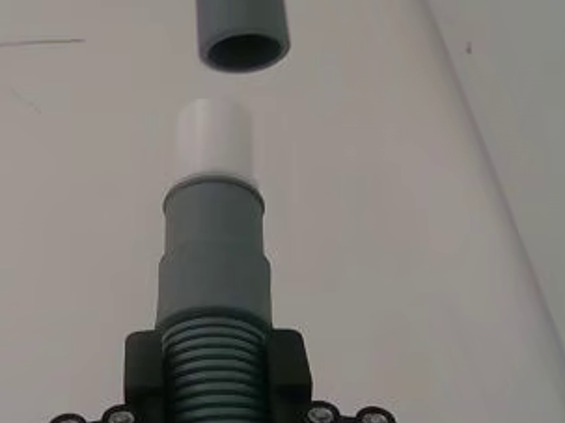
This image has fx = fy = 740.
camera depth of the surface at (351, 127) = 56.8 cm.
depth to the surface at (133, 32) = 58.4 cm.
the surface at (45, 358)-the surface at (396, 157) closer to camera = The surface at (45, 358).
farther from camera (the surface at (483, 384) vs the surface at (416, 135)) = The surface at (416, 135).
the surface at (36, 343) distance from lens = 45.5 cm.
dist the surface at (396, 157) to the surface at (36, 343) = 29.0 cm.
